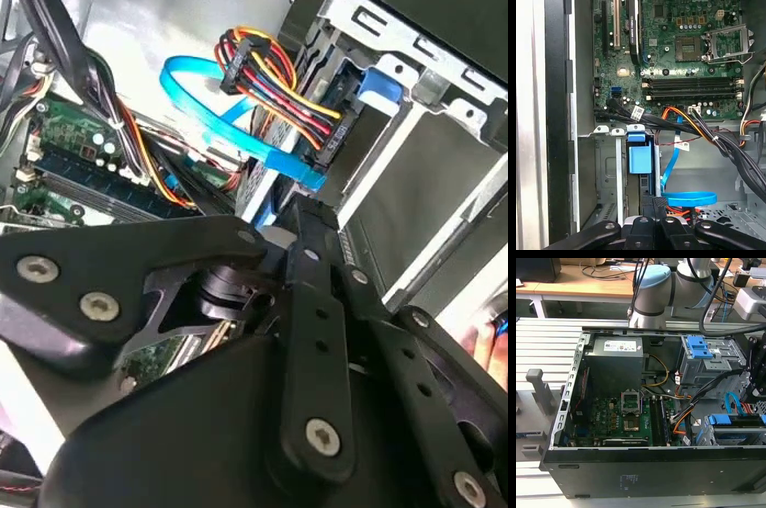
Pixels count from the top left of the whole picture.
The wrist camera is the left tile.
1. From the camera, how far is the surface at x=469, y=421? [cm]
9.9 cm
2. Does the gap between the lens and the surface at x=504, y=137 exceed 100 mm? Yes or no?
yes
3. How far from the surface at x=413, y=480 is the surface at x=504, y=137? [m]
0.147 m
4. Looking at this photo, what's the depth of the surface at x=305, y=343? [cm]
8.1 cm
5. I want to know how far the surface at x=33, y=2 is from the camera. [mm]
186 mm
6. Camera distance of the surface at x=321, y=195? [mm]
200 mm
